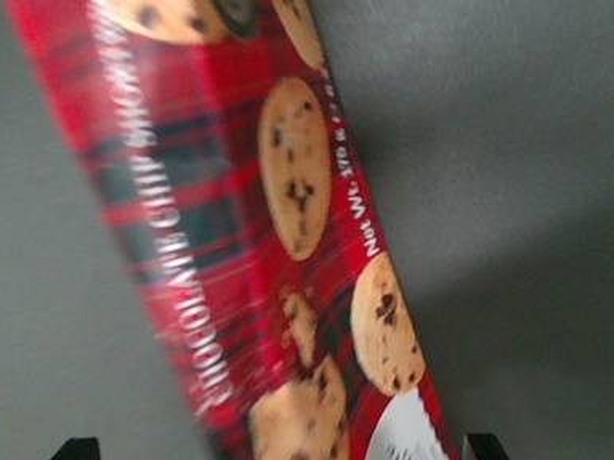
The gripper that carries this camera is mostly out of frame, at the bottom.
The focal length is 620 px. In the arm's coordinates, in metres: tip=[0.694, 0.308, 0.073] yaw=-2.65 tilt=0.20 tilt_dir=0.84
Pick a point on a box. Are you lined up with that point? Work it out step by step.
Box: pixel (238, 215)
Where the gripper would land: (277, 438)
Offset right in the picture ≈ -0.001 m
Offset up in the picture ≈ 0.064 m
Picture right, in the arm's axes = (cos(yaw), sin(yaw)) = (cos(-2.65), sin(-2.65)) = (-0.882, -0.472)
Picture up, in the arm's axes = (-sin(yaw), cos(yaw)) = (0.472, -0.882)
Move = offset right × picture right + offset up × picture up = -0.001 × (-0.882, -0.472) + 0.064 × (0.472, -0.882) = (0.031, -0.056) m
New position = tip + move = (0.694, 0.308) + (0.031, -0.056) = (0.725, 0.252) m
Distance to move = √(0.031² + (-0.056)²) = 0.064 m
Lined up (within 0.02 m)? 0.064 ≥ 0.02, so no
